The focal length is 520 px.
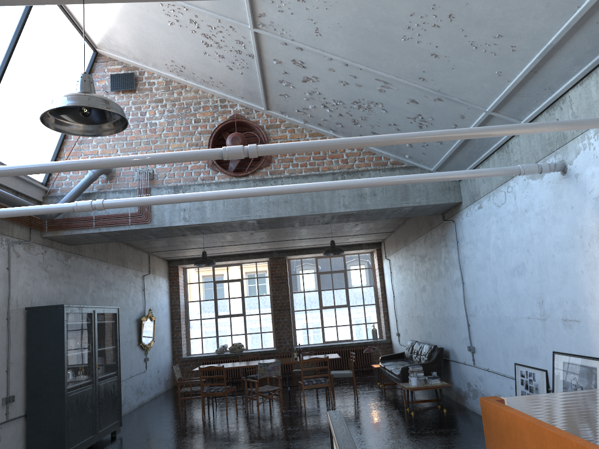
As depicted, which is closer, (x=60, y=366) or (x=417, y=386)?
(x=60, y=366)

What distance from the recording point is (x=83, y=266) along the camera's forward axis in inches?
390

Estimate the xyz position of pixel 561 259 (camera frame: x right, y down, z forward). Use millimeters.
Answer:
(2750, 365, 5438)

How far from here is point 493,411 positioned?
424 cm

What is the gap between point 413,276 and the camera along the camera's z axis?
1234 cm

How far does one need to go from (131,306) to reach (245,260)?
15.9 ft

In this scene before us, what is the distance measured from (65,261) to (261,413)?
15.3 feet

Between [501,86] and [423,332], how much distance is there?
7.59 metres

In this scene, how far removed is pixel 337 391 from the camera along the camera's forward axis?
1207cm

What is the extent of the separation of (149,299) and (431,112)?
33.1ft

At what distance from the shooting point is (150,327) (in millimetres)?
13644

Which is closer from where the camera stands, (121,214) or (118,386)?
(121,214)

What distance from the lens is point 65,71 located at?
8238mm

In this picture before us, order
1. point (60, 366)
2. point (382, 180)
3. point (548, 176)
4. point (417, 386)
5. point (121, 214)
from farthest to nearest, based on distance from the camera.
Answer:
point (417, 386) > point (121, 214) > point (60, 366) > point (548, 176) > point (382, 180)

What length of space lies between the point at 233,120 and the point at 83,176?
104 inches

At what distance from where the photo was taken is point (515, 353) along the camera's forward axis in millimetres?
6821

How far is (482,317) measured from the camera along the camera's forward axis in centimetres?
792

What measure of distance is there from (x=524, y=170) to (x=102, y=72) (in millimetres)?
7065

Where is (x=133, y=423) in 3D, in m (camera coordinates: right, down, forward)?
(-3.31, 3.96, 10.31)

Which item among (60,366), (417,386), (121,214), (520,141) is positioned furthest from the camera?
(417,386)

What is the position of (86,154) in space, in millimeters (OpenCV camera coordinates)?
(-3560, -1177, 8661)

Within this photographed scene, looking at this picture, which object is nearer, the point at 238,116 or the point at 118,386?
the point at 238,116

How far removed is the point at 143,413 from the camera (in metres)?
11.5
